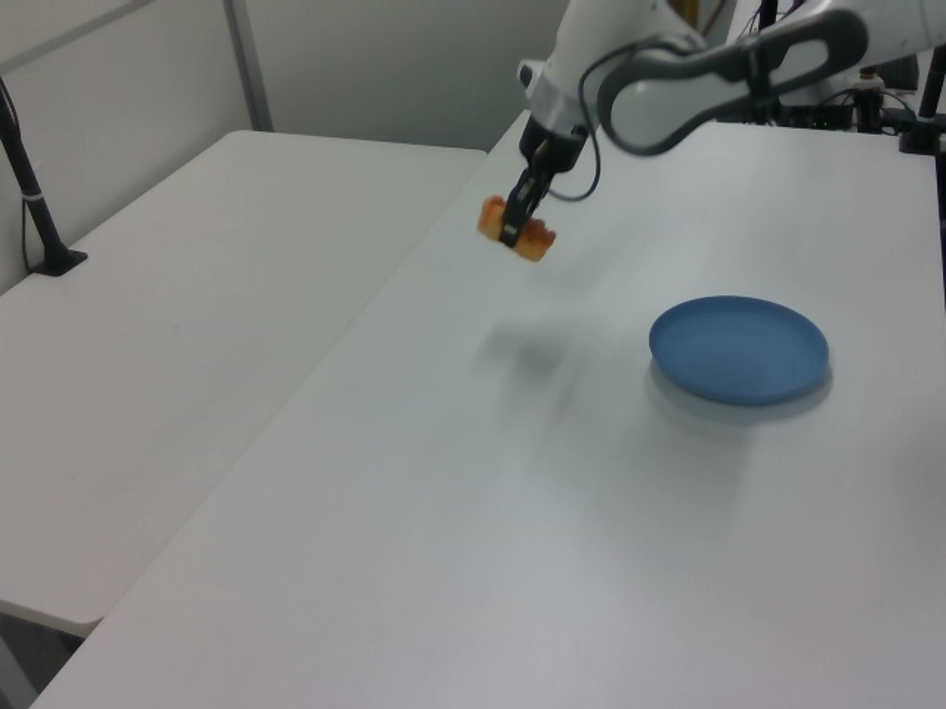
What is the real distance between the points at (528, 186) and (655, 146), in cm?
20.6
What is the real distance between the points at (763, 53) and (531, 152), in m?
0.310
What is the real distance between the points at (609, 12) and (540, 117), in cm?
14.6
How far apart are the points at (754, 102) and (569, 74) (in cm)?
21.6
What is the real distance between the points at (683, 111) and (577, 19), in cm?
16.8
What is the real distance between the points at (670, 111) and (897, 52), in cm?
21.8
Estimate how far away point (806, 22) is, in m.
0.841
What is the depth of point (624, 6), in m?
0.942
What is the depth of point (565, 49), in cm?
99.2
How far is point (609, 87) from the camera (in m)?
0.922
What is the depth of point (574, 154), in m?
1.082
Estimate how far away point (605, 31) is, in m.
0.959
